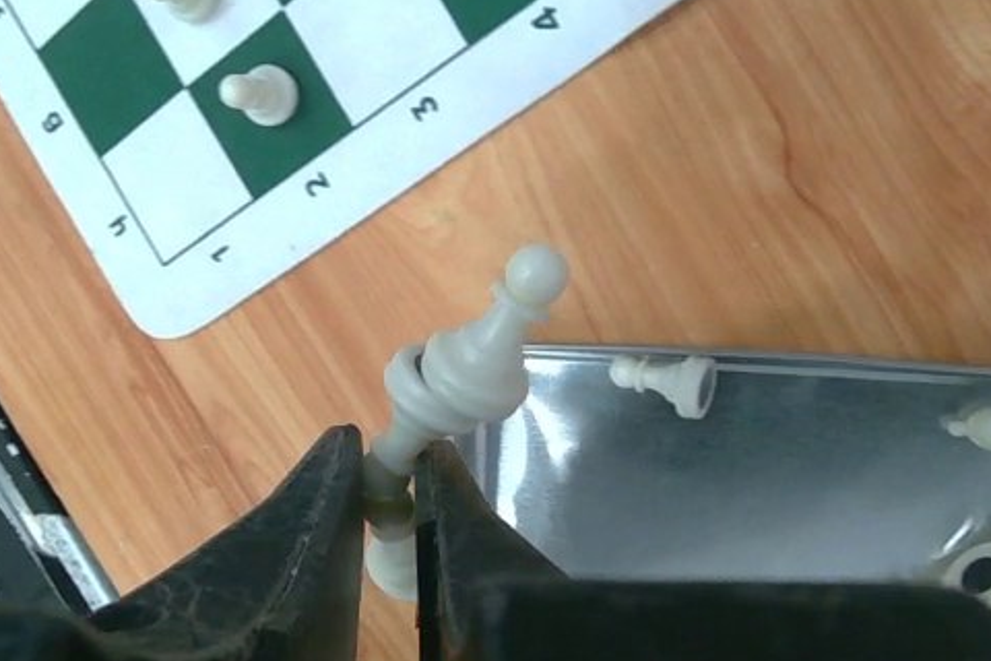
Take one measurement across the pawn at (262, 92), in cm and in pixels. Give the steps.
Real span ≈ 2.0 cm
Opposite edges: (231, 76), (295, 109)
Span in the image = √((295 - 231)² + (109 - 76)²) = 72 px
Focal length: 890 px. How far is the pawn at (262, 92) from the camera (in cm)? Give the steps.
Distance from the camera = focal length · real span / span in the image = 890 · 2.0 / 72 = 24.7 cm
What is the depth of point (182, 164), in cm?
25.5
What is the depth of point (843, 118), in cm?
19.9
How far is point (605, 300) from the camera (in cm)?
22.6
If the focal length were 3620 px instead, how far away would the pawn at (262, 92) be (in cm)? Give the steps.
Distance from the camera = focal length · real span / span in the image = 3620 · 2.0 / 72 = 100.6 cm
